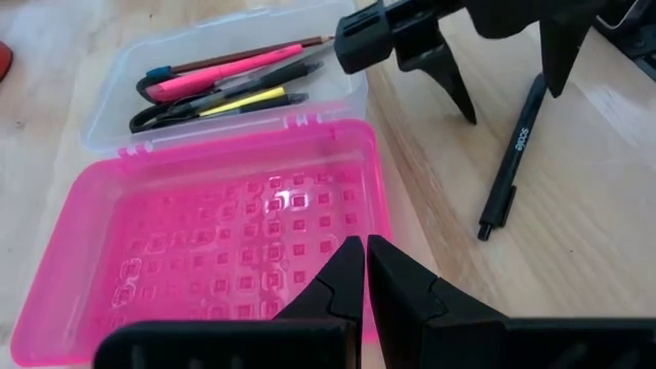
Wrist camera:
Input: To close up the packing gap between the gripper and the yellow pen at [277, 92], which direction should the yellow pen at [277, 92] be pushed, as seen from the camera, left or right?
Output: Right.
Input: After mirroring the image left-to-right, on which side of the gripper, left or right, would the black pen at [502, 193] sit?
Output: Left.
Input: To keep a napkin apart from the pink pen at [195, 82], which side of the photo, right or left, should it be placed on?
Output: Right.
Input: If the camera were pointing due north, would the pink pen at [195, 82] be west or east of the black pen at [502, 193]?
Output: West.
